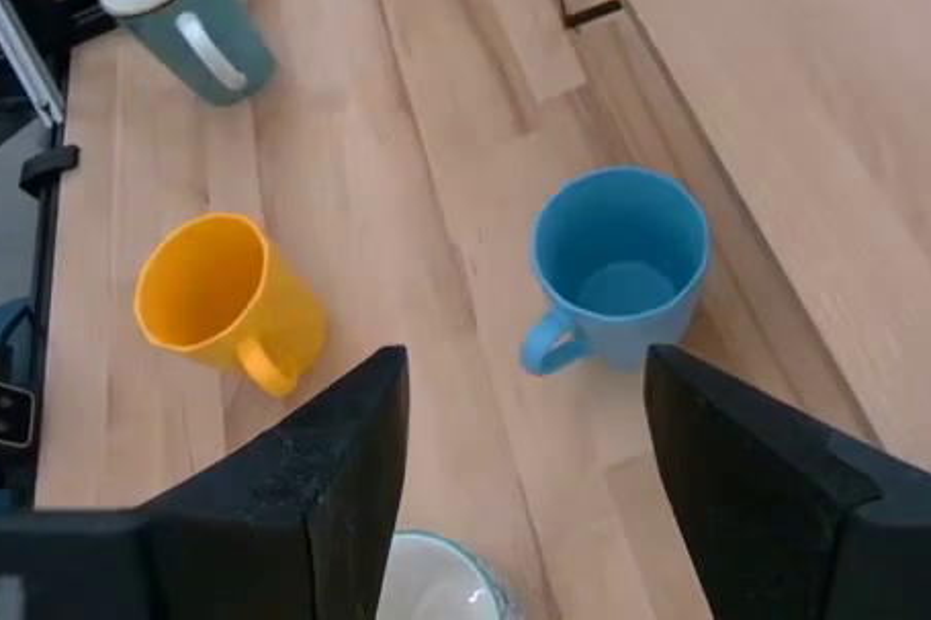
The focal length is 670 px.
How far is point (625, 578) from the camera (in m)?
0.351
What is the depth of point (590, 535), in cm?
36.4
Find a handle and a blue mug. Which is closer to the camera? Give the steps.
Handle: at (215, 60), depth ≈ 53.3 cm
Blue mug: at (621, 240), depth ≈ 39.9 cm
Comparison: 39.9 < 53.3
Closer: blue mug
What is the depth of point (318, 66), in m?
0.593
